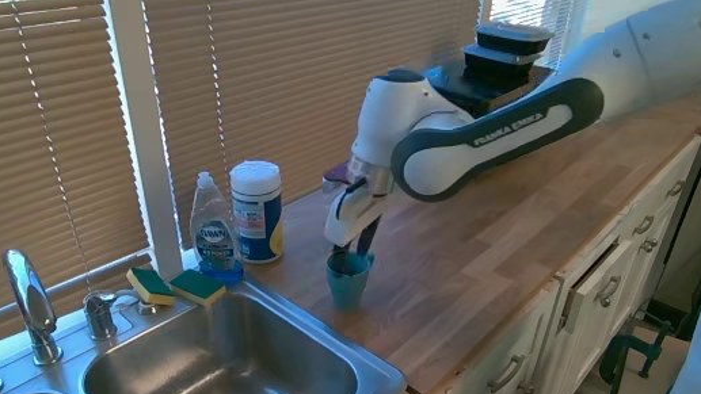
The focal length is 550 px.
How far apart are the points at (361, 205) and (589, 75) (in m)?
0.344
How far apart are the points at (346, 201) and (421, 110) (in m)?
0.167
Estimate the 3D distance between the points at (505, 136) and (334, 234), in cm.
29.0
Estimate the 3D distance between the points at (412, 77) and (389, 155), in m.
0.114
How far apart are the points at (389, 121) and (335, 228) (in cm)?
17.7
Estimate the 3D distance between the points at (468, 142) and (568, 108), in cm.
11.5
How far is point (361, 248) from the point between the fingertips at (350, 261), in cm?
4.0
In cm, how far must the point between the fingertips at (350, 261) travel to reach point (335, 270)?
5.0
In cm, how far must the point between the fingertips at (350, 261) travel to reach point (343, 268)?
5.4
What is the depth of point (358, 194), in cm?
83.2
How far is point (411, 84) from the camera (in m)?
0.751
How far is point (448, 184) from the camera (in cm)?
69.6
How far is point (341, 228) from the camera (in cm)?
82.2
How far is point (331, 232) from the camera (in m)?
0.834
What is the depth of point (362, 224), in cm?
87.4
